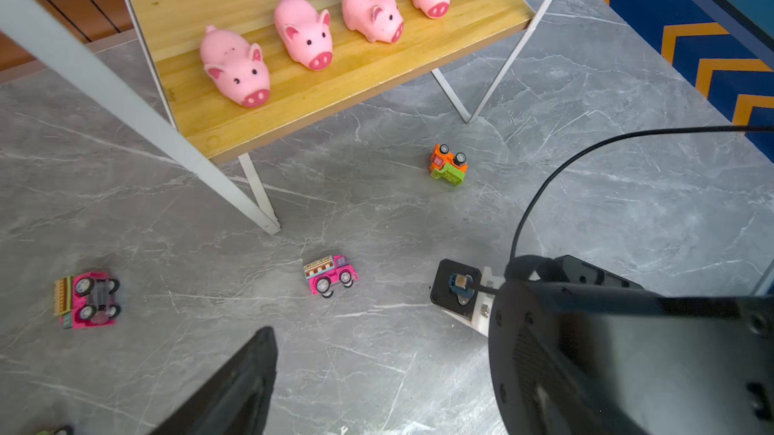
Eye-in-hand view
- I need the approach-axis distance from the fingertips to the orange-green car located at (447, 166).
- about 25.3 cm
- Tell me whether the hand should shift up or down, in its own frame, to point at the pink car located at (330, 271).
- down
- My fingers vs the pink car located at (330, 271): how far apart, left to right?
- 6.5 cm to the left
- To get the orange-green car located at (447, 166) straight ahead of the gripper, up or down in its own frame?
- down
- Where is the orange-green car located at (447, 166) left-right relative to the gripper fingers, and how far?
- 6.3 cm to the right
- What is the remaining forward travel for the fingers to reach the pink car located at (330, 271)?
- about 15.7 cm
